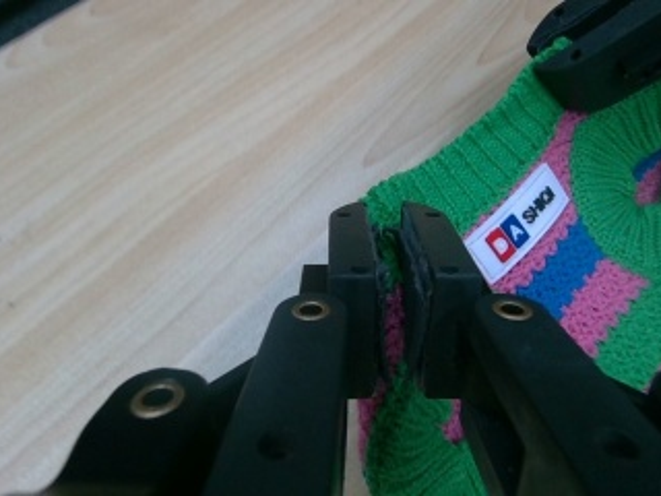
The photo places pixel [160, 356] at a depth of six inches.
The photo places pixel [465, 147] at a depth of five inches.
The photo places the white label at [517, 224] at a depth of five inches.
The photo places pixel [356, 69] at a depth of eight inches.
